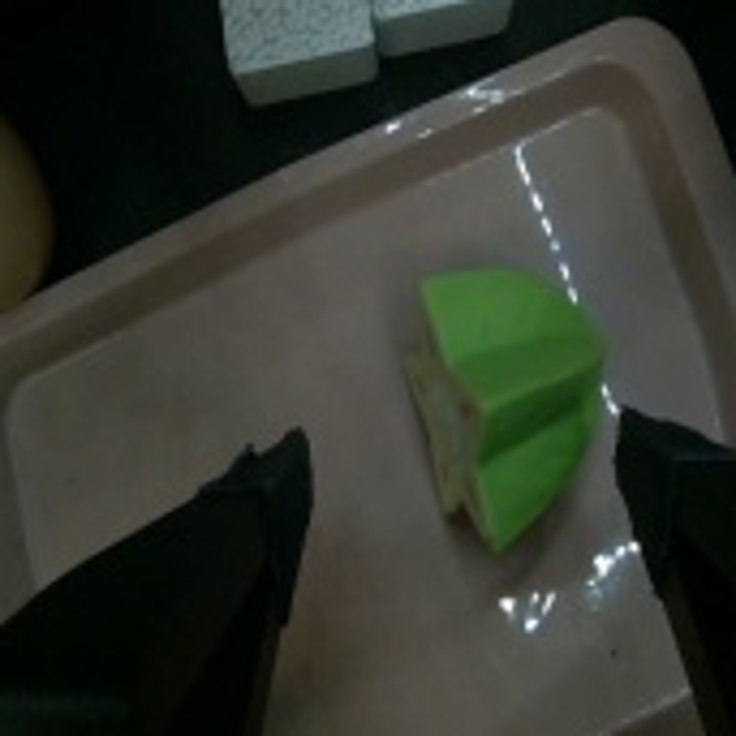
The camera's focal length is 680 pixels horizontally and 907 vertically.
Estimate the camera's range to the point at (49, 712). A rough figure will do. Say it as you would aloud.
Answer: Seven centimetres
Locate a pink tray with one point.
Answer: (380, 686)
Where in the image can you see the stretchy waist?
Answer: Not found
